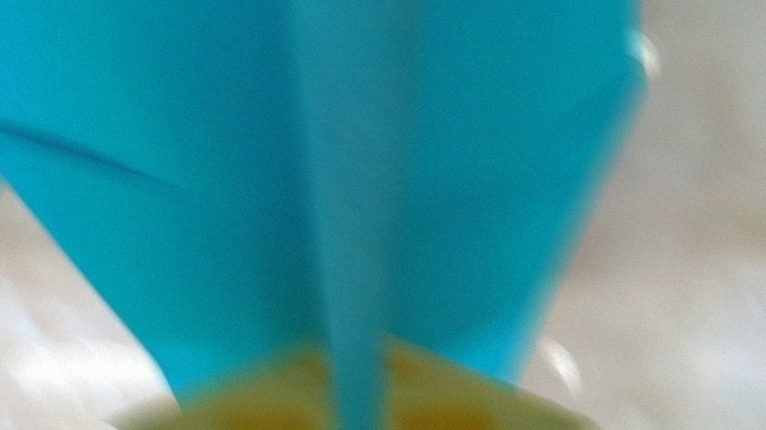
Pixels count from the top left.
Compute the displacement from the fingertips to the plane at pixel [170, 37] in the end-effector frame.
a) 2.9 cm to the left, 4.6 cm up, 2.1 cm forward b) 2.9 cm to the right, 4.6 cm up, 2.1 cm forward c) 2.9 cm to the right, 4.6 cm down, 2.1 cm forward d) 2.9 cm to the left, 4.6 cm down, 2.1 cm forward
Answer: a) 2.9 cm to the left, 4.6 cm up, 2.1 cm forward
